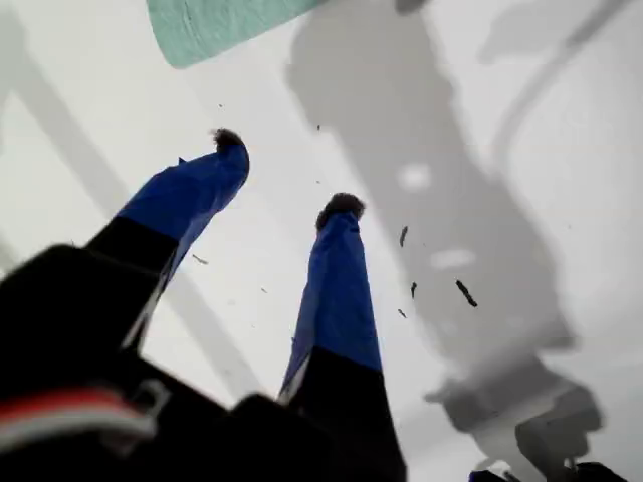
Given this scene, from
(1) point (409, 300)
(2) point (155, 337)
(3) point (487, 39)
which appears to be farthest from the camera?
(2) point (155, 337)

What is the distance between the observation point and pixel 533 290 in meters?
0.22

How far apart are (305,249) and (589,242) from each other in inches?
5.14

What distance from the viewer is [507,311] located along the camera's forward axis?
231 mm

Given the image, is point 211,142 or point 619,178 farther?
point 211,142

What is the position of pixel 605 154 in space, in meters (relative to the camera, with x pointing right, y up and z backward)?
(0.105, 0.032, -0.182)

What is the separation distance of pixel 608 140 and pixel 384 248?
0.339 ft

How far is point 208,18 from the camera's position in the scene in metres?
0.21

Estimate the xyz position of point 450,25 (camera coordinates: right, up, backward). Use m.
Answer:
(0.048, 0.078, -0.179)

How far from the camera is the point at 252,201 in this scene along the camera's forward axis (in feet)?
0.85

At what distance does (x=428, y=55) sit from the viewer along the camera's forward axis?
0.615 ft

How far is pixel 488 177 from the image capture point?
203mm

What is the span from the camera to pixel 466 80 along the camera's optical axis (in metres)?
0.19

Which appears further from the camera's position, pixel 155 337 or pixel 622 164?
pixel 155 337

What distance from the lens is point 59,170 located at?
30.8 centimetres

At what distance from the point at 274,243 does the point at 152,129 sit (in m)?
0.09

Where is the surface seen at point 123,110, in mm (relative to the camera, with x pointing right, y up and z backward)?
(-104, 69, -263)

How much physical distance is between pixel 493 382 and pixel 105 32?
10.28 inches

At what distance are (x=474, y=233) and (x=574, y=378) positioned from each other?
0.288 feet

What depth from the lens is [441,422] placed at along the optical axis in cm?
28.6

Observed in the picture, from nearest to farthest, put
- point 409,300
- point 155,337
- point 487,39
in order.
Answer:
point 487,39
point 409,300
point 155,337

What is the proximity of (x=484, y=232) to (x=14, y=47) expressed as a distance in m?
0.27
